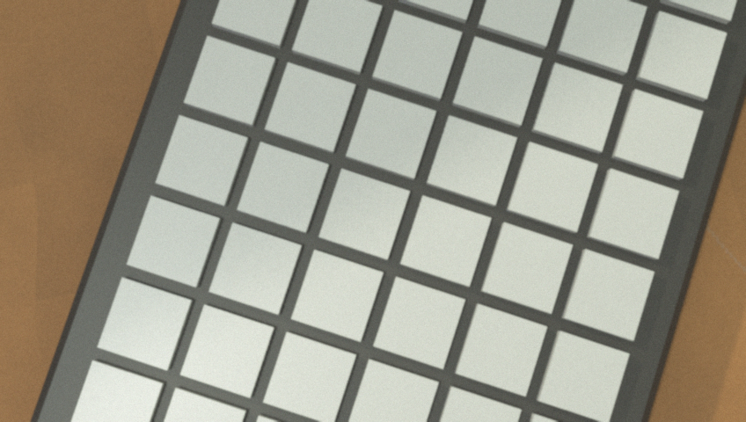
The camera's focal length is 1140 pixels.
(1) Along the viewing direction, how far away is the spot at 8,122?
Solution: approx. 269 millimeters
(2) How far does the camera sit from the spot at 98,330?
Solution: approx. 251 millimeters
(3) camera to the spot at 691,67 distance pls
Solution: approx. 257 millimeters
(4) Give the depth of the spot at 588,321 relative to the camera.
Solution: approx. 251 millimeters
